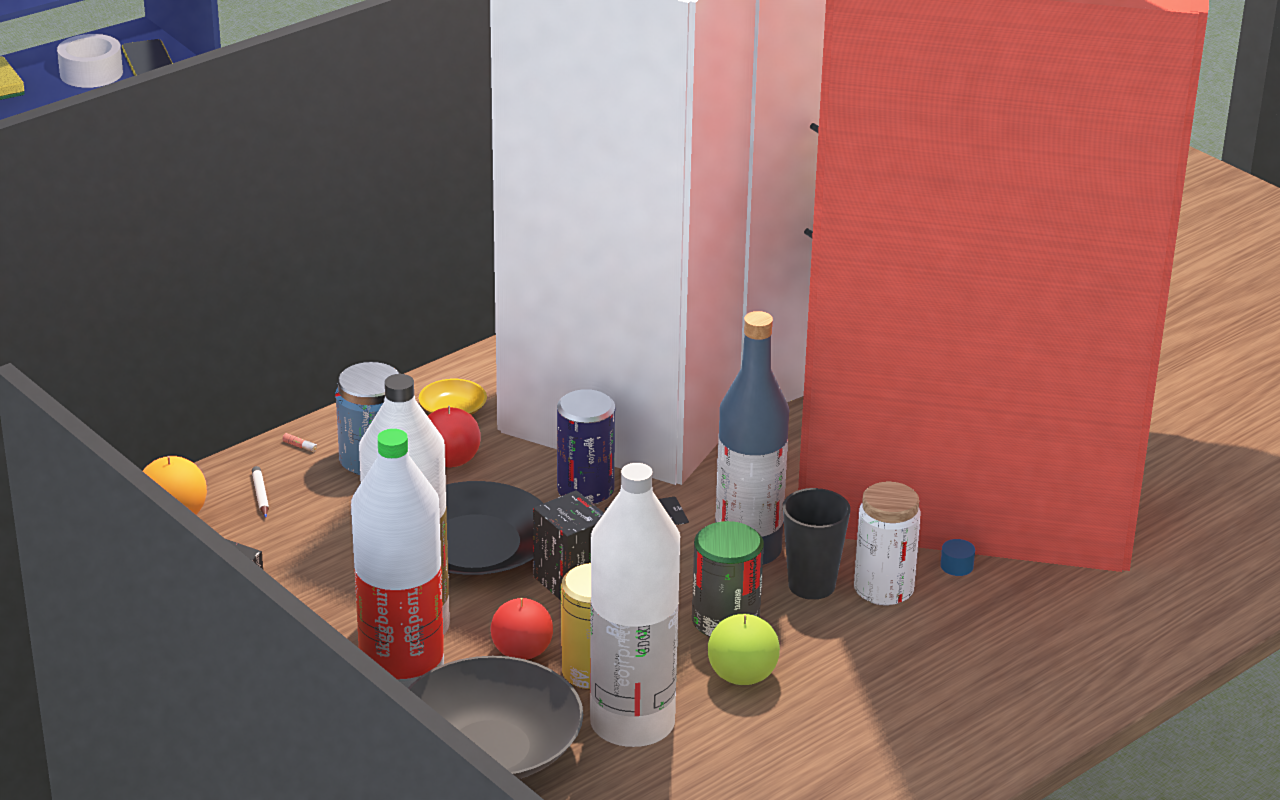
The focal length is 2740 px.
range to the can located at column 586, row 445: 10 ft.
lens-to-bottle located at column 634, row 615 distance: 9 ft.
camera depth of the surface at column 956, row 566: 10 ft.
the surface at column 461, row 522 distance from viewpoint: 10 ft.
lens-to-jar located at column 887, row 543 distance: 10 ft.
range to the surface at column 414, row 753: 8 ft.
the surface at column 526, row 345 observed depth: 10 ft.
